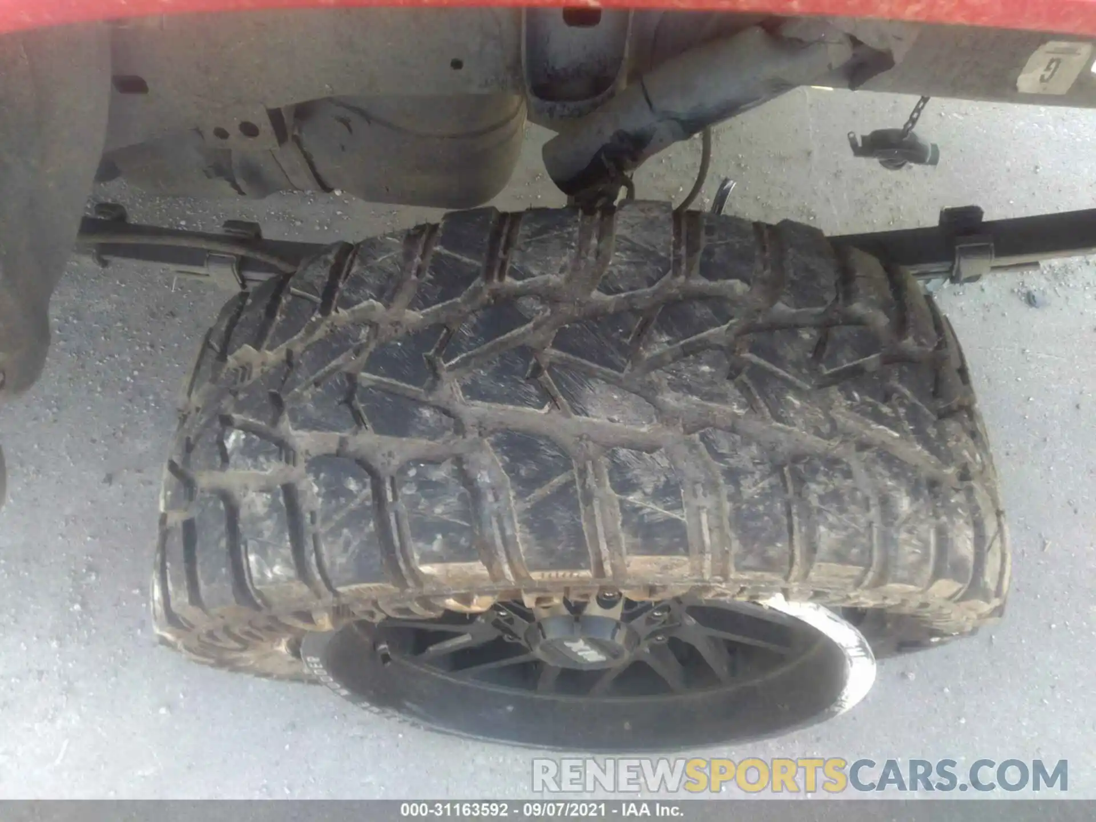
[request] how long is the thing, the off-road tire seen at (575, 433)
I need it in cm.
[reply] 75.6 cm
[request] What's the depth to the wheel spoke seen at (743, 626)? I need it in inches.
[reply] 60.1 in
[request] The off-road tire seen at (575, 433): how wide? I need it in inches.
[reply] 13.9 in
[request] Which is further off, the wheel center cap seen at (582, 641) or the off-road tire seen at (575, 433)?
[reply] the wheel center cap
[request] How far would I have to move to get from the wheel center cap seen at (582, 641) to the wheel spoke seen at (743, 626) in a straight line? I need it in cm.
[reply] 25.2 cm
